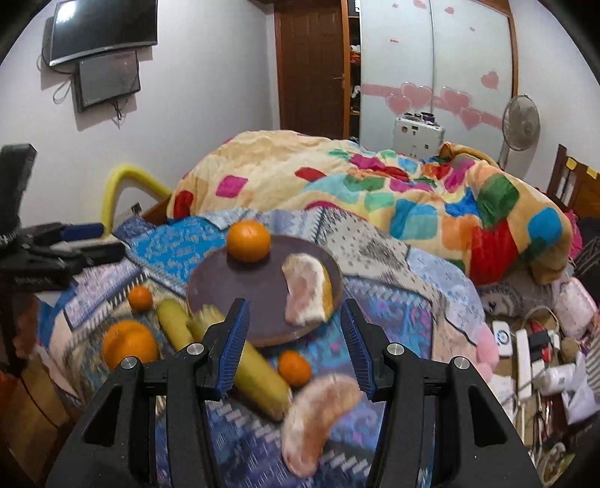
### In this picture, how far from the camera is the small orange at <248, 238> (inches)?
About 12.1 inches from the camera.

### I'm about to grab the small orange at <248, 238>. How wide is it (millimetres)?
Just about 61 millimetres.

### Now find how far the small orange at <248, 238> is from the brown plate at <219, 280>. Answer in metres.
They're about 0.070 metres apart.

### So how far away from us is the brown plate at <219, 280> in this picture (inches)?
The camera is 12.0 inches from the brown plate at <219, 280>.

